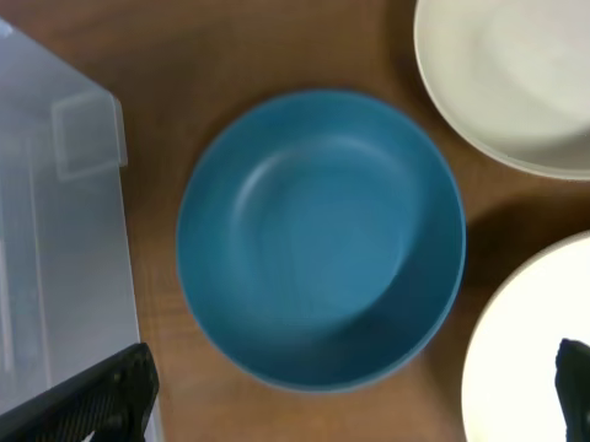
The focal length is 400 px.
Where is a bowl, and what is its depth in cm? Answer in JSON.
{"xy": [321, 219], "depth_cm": 31.5}
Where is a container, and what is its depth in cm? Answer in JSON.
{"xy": [46, 295], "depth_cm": 25.4}
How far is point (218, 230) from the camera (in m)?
0.312
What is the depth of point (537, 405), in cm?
26.7
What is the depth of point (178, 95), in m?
0.361
